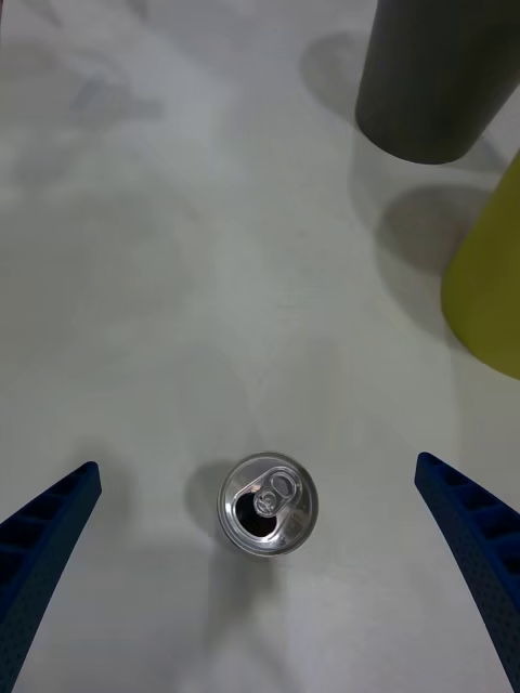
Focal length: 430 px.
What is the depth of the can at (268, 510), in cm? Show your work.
True size ≈ 5.1 cm
Endpoints: (268, 452), (268, 556)
Size in the image = 556 − 452 = 104 px
Depth = focal length × true size / size in the image = 430 × 5.1 / 104 = 21.1 cm
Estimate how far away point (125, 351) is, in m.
0.35
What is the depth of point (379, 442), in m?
0.34
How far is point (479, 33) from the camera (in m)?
0.37
